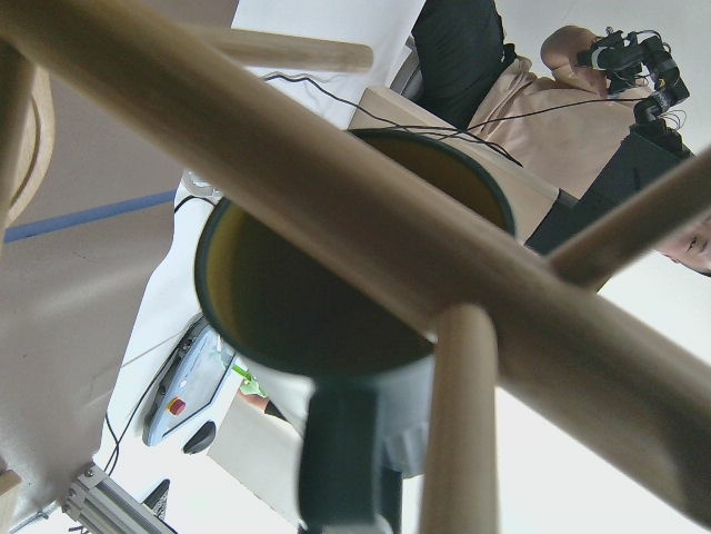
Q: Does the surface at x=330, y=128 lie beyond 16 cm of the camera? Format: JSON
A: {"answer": false}
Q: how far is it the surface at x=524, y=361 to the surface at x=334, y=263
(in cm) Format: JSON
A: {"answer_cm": 3.8}
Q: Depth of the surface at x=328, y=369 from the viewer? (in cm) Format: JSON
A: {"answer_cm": 13.1}
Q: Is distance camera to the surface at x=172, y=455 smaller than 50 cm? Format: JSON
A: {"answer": false}
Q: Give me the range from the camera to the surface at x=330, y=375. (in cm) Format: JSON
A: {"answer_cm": 12.9}
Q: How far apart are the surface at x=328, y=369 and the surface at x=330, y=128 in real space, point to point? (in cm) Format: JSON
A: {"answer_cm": 6.1}
